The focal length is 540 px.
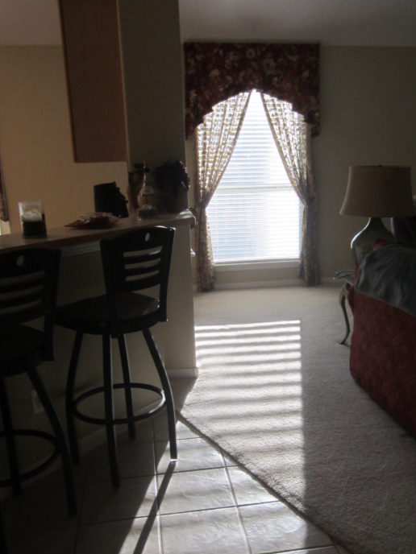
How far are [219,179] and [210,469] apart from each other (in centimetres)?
366

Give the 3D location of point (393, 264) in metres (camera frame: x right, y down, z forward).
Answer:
(0.92, -0.06, 2.63)

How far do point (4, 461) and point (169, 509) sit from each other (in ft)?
2.37

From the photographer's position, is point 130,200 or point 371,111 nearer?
point 130,200

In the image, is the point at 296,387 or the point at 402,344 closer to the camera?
the point at 402,344

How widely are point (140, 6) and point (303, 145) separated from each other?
287 centimetres

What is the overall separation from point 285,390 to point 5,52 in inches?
163

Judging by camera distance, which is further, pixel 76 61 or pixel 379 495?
pixel 76 61

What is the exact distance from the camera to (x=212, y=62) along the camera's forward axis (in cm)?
533

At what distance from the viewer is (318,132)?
5554mm

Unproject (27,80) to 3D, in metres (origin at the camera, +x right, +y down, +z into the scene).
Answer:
(-1.68, -1.83, 5.29)

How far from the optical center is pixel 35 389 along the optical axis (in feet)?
6.66

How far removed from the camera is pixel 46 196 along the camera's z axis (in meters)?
5.49

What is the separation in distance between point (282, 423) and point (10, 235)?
1.63 metres

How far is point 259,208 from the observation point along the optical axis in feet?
19.1

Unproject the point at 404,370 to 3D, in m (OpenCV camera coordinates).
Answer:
(0.95, 0.45, 2.52)

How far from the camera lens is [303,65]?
17.7 feet

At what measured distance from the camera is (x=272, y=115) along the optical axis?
550cm

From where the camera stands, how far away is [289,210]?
19.2 ft

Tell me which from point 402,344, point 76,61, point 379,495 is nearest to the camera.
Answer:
point 379,495

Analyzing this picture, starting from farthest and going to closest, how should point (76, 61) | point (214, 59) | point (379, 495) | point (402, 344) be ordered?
point (214, 59) → point (76, 61) → point (402, 344) → point (379, 495)

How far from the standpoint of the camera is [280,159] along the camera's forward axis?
5.63 meters

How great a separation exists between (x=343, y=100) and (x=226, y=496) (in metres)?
4.53
